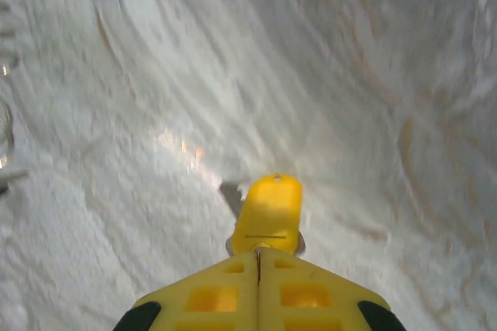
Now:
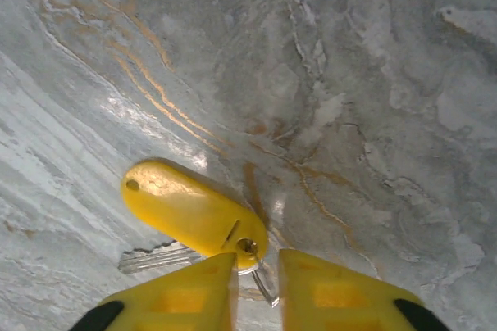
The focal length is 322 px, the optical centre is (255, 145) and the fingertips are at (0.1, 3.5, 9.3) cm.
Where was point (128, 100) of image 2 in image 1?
[335, 58]
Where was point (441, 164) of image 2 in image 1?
out of view
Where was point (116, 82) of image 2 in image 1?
[330, 36]
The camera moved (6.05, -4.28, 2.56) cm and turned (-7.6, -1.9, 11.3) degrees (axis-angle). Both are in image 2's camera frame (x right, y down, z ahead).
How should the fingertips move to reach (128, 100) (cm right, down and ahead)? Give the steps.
Same point in image 1: (335, 58)
Lens distortion: small
With the camera's turn undone = (335, 58) rotated by (7.6, 1.9, -11.3) degrees = (327, -7)
Disparity in x = 327 - 128 = 199 px
Pixels from centre = 327 - 255 = 72 px
Depth = (focal length * move right - pixels from centre * move ahead) / disparity = (322 * 6.05 - 72 * 2.56) / 199 = (1948.1 - 184.32) / 199 = 1763.78 / 199 = 8.9 cm
Right of the camera = (x - centre x) * depth / focal length = (128 - 255) * 8.9 / 322 = -3.5 cm
Down from the camera = (y - centre y) * depth / focal length = (100 - 145) * 8.9 / 322 = -1.2 cm
Offset = (right, down, depth) - fingertips = (-3.5, -1.2, 8.9) - (0.1, 3.5, 9.3) = (-3.6, -4.7, -0.4) cm
Would closing now pinch that exact spot? no
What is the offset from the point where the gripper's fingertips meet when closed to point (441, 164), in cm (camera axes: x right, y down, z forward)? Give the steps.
Same point in image 1: out of view, so can't triangulate
Estimated depth ~ 8.4 cm
Right of the camera = (x - centre x) * depth / focal length = (441 - 255) * 8.4 / 322 = 4.9 cm
Down from the camera = (y - centre y) * depth / focal length = (164 - 145) * 8.4 / 322 = 0.5 cm
Offset = (right, down, depth) - fingertips = (4.9, 0.5, 8.4) - (0.1, 3.5, 9.3) = (4.8, -3.0, -0.9) cm
Would closing now pinch that exact spot? no
